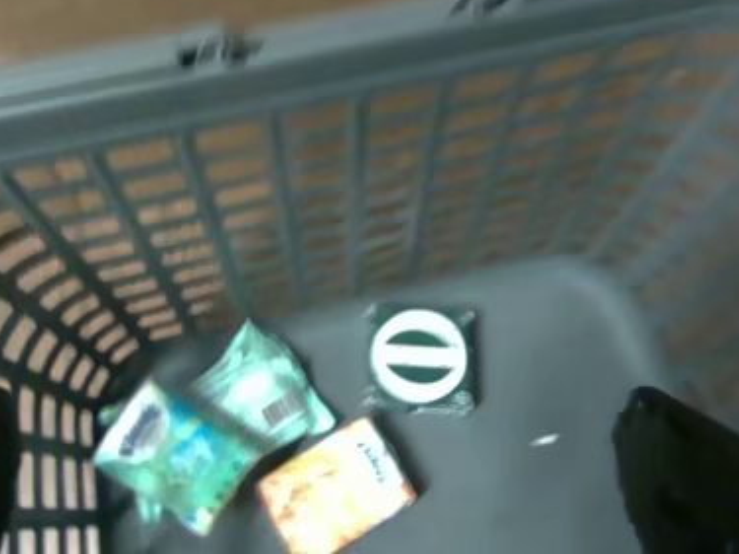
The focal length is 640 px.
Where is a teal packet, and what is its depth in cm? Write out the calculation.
Position in the image: (170, 454)
Edges: (115, 421), (232, 494)
Span in pixels = √((232 − 115)² + (494 − 421)²) = 138 px
Real span ≈ 7.4 cm
Depth = focal length × real span ÷ span in pixels = 640 × 7.4 ÷ 138 = 34.3 cm
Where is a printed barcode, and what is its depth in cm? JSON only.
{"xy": [288, 405], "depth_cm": 38.5}
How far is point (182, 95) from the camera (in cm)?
23.7
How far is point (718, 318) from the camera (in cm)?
35.3
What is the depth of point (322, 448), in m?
0.372
